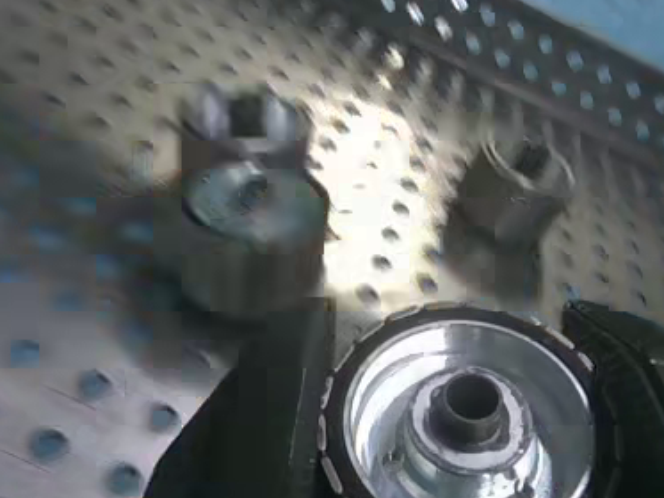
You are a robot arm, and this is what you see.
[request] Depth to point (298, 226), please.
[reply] roughly 16.3 cm
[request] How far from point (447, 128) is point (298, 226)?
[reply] roughly 12.9 cm
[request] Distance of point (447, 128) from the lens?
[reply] roughly 27.2 cm
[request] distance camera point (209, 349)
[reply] roughly 16.2 cm
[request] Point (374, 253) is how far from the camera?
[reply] roughly 21.0 cm
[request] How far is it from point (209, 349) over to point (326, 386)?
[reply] roughly 8.1 cm
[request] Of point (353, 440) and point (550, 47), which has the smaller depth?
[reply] point (353, 440)
